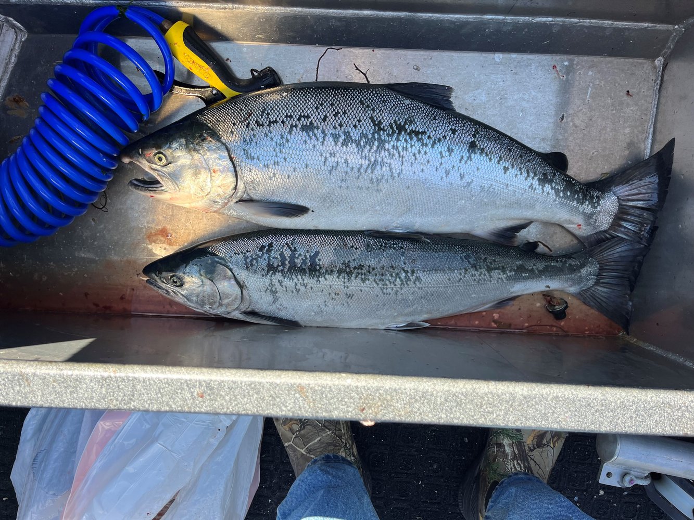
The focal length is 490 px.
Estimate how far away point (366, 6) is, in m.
0.660
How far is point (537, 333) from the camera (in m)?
0.739
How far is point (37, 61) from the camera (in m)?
0.706
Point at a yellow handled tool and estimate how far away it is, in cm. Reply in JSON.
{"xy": [212, 62], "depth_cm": 67.4}
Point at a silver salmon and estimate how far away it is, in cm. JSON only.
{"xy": [383, 166], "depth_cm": 62.2}
